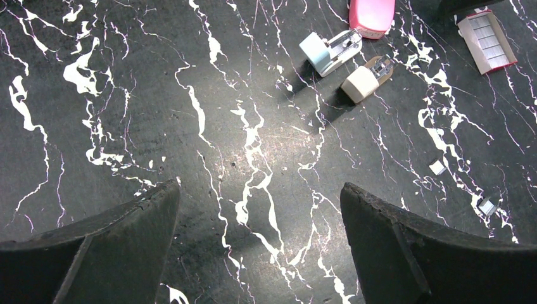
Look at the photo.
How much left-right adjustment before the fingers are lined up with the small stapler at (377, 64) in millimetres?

118 mm to the right.

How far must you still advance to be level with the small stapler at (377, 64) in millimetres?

Roughly 165 mm.

